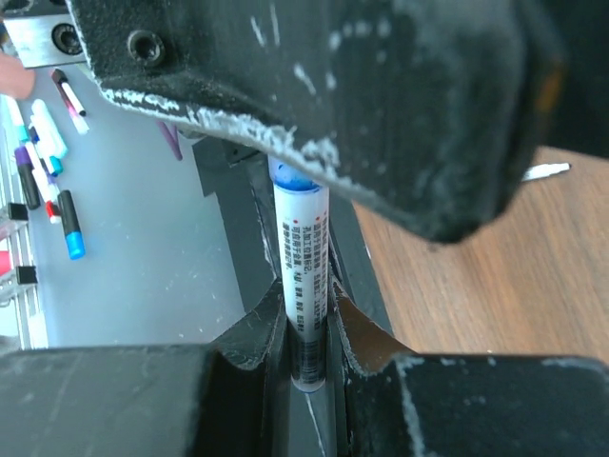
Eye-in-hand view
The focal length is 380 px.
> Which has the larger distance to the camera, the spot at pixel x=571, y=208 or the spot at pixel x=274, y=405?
The spot at pixel x=571, y=208
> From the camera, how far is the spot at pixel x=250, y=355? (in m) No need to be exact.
0.07 m
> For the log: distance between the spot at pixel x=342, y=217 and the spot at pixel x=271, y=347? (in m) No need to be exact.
0.28 m
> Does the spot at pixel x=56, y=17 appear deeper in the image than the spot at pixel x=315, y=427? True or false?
False
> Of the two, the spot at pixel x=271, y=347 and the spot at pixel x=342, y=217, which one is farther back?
The spot at pixel x=342, y=217
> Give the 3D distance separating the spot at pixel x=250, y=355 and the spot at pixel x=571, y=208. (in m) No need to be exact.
0.28 m
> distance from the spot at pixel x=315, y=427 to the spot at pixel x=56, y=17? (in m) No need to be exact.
0.36 m
